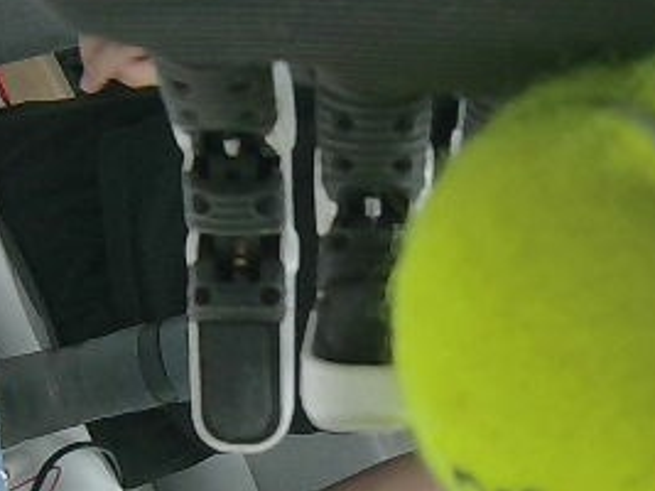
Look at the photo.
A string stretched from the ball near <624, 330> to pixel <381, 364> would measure 9.9cm.
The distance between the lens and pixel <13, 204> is 117.2cm.
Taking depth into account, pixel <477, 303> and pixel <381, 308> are 9.1cm apart.
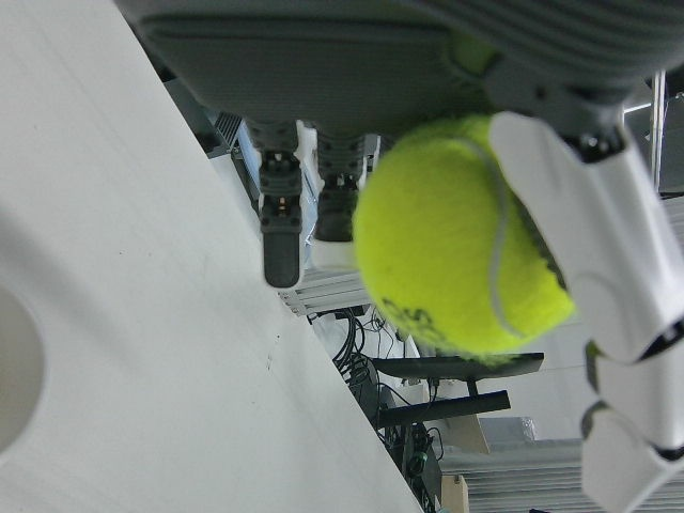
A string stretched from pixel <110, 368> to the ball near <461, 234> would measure 37.8cm.
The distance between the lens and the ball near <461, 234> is 9.9cm.
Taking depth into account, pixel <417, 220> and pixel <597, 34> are 4.8cm apart.
